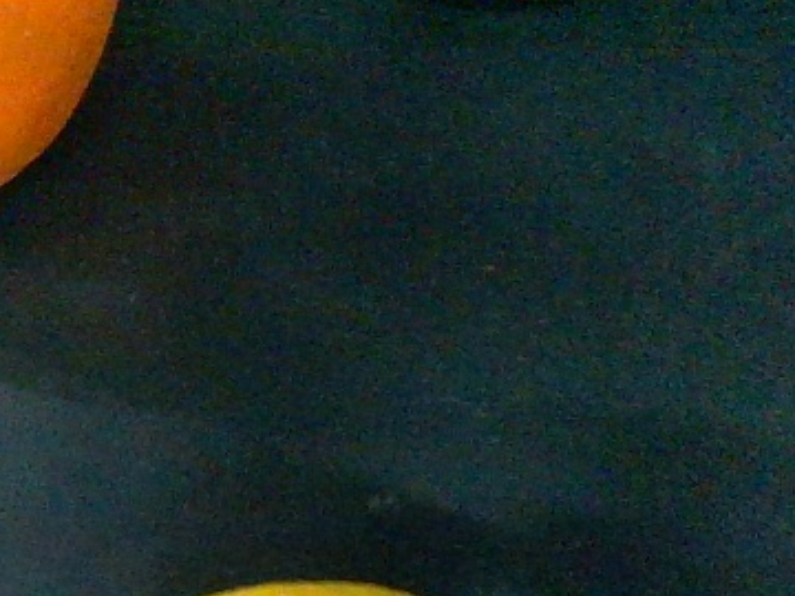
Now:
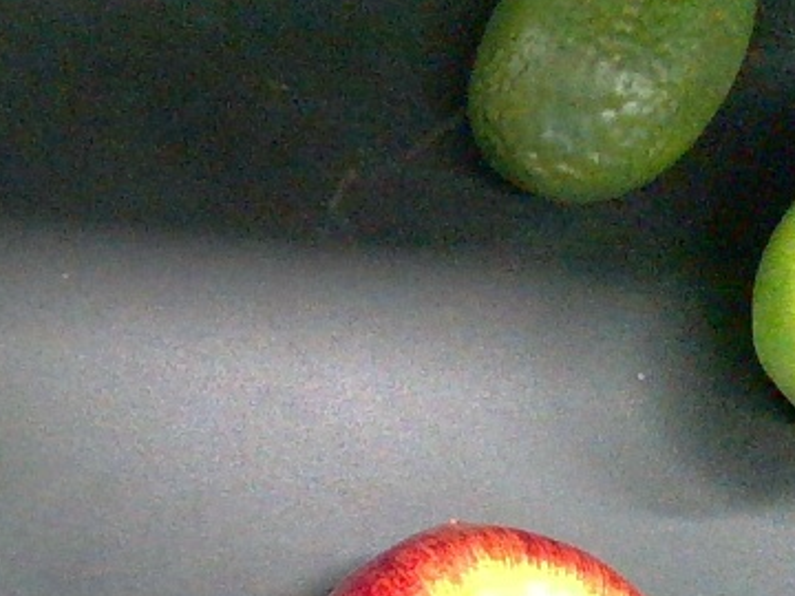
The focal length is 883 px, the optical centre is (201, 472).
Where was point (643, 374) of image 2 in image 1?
out of view
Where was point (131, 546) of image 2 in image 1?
out of view
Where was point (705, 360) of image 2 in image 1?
out of view
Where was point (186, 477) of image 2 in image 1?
out of view
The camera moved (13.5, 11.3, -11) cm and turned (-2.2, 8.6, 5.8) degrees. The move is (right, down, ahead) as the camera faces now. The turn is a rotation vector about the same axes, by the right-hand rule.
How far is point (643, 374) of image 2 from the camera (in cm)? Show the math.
Match in image 1: out of view, so can't triangulate
Estimated depth ~ 24.4 cm
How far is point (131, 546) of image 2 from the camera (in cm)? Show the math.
Match in image 1: out of view, so can't triangulate
Estimated depth ~ 23.6 cm
